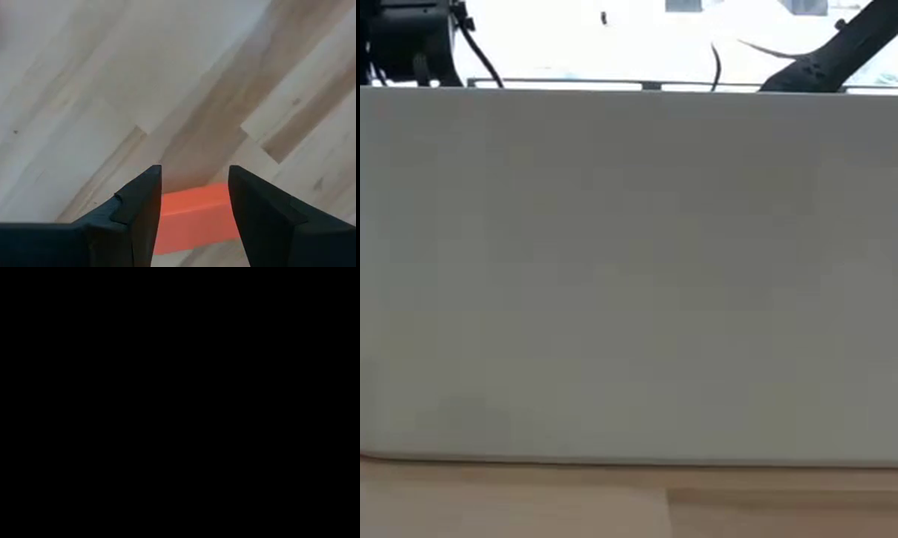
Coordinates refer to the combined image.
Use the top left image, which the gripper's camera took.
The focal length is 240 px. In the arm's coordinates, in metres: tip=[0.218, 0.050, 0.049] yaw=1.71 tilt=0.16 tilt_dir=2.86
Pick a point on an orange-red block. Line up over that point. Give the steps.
Orange-red block: pixel (194, 218)
Spot straight below the gripper: (185, 143)
Error right in the picture ≈ 0.003 m
Error up in the picture ≈ -0.046 m
Picture right, in the arm's axes = (cos(yaw), sin(yaw)) = (cos(1.71), sin(1.71)) = (-0.139, 0.990)
Picture up, in the arm's axes = (-sin(yaw), cos(yaw)) = (-0.990, -0.139)
Move = error right × picture right + error up × picture up = 0.003 × (-0.139, 0.990) + (-0.046) × (-0.990, -0.139) = (0.045, 0.009) m
New position = tip + move = (0.218, 0.050) + (0.045, 0.009) = (0.263, 0.059) m
Distance to move = √(0.045² + 0.009²) = 0.046 m
Already lined up (within 0.02 m)? 0.046 ≥ 0.02, so no
